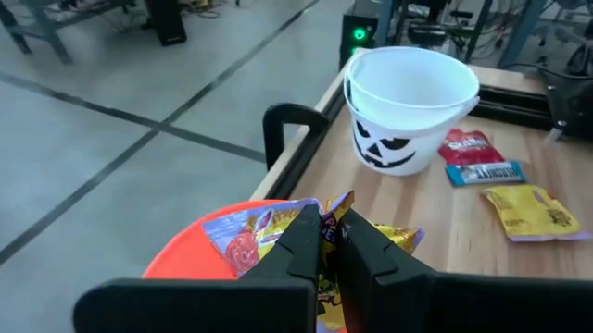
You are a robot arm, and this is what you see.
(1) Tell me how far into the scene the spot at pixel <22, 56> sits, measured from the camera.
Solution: roughly 2.681 metres
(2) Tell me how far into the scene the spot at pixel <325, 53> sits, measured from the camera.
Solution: roughly 2.629 metres
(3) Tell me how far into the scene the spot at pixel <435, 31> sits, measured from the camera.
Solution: roughly 2.164 metres
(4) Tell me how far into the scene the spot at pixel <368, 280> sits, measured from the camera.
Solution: roughly 0.062 metres
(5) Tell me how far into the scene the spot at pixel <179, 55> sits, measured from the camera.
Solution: roughly 2.636 metres
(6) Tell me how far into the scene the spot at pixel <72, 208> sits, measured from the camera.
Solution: roughly 1.457 metres
